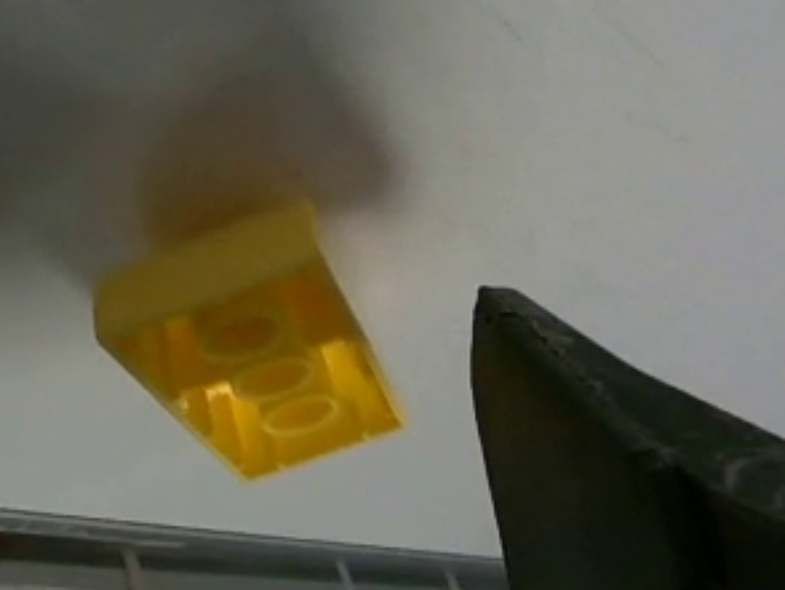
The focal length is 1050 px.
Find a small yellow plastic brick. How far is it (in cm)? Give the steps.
Location: (233, 324)
Edges: (152, 393), (350, 311)
Span in pixels = √((350 − 152)² + (393 − 311)²) = 214 px
True span ≈ 3.1 cm
Depth = focal length × true span / span in pixels = 1050 × 3.1 / 214 = 15.2 cm
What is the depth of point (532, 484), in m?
0.12
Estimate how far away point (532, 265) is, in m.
0.20
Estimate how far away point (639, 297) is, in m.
0.22
